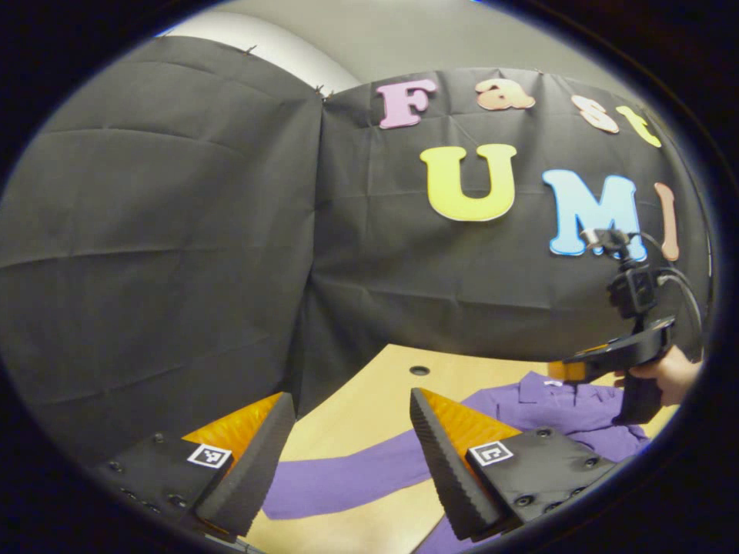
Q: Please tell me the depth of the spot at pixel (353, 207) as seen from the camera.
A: about 40.4 inches
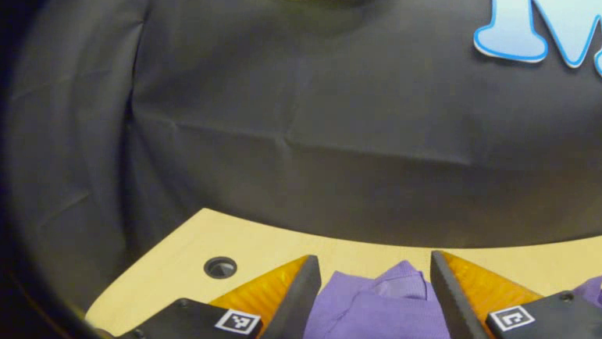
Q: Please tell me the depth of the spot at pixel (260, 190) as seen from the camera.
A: about 20.5 inches
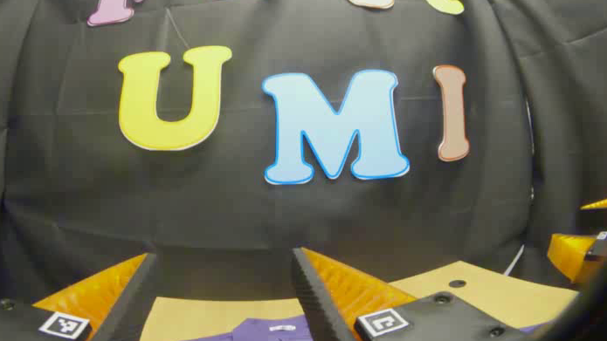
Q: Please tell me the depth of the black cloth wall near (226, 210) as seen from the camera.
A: about 27.4 inches
